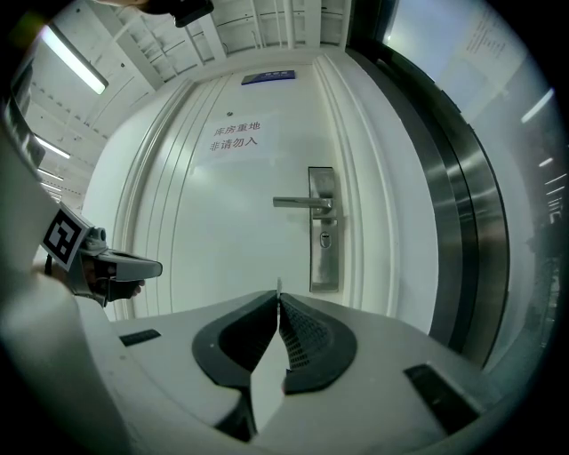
farther one between the lever handle at (300, 203) and the steel lock plate at (323, 231):
the steel lock plate
lens-to-pixel (187, 284) distance:
0.337m
pixel (263, 255) depth value:
0.338m
farther one between pixel (398, 291) and pixel (364, 140):
pixel (364, 140)
d(the steel lock plate at (323, 231), the lever handle at (300, 203)):
0.098m
